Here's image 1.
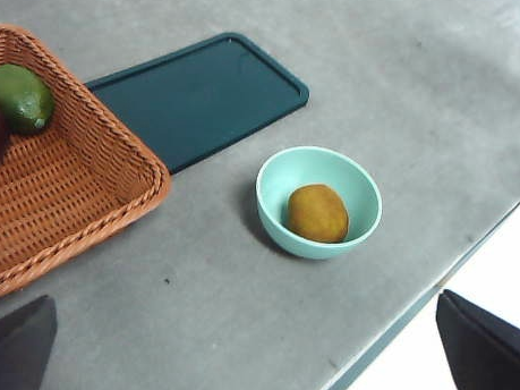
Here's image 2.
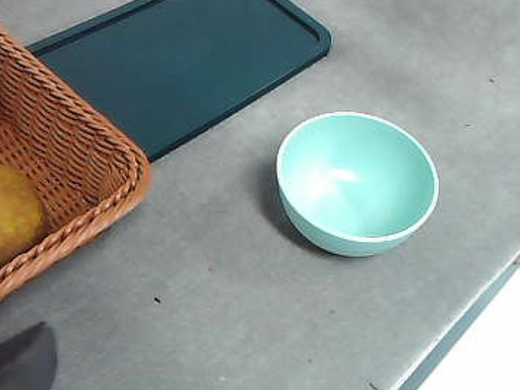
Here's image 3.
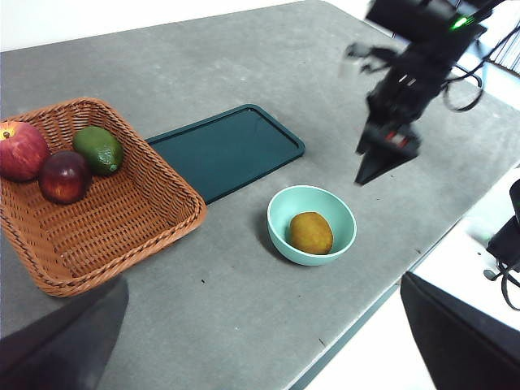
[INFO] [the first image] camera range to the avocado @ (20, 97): 48.5 cm
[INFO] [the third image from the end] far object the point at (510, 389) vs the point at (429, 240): the point at (429, 240)
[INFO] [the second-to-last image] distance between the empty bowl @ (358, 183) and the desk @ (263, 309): 13.4 cm
